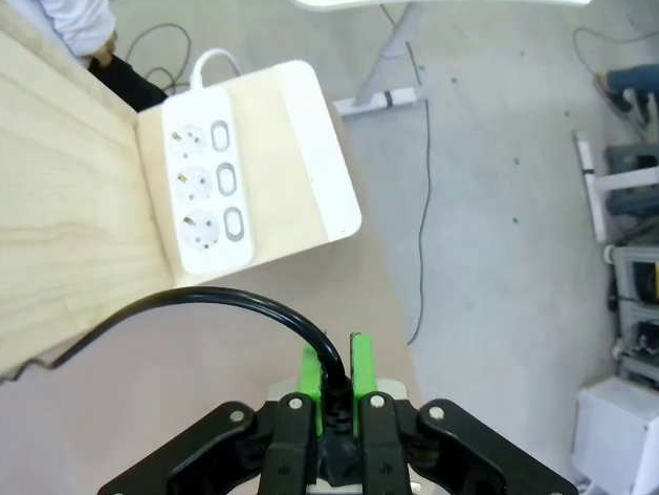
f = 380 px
d(the white power strip at (207, 186), the spot at pixel (193, 234)): 47 millimetres
camera-to-white power strip at (207, 186) distance: 337 millimetres
the spot at pixel (438, 24) depth: 1394 millimetres
